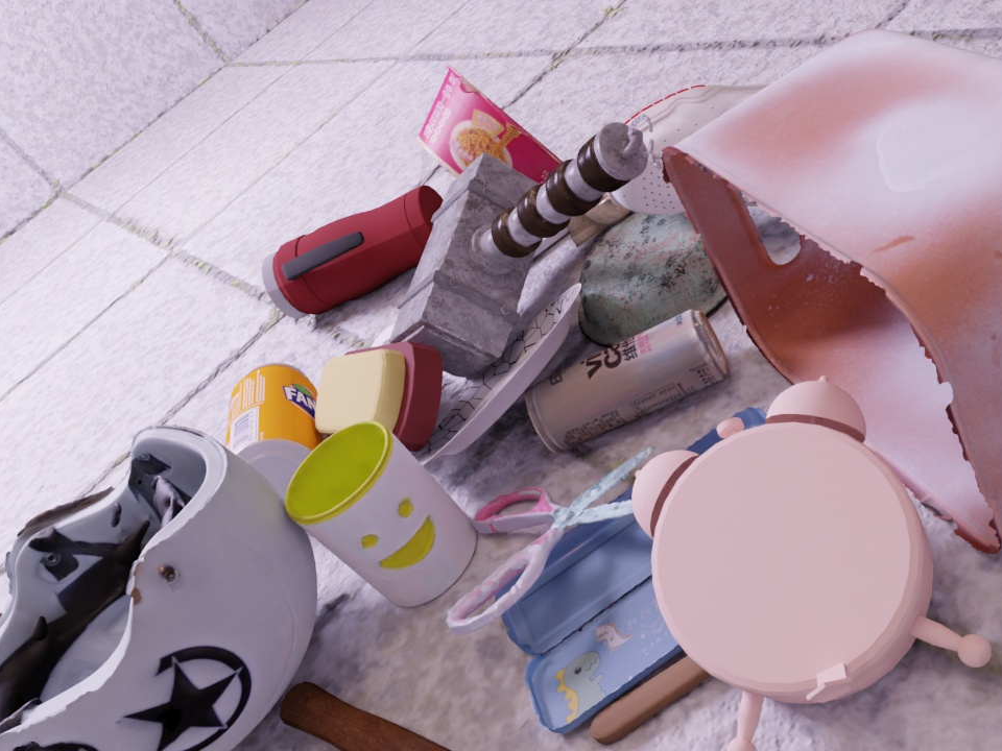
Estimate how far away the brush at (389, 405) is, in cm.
77.3
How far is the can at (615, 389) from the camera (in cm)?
66.8
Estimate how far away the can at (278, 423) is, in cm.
83.1
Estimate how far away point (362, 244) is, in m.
0.967
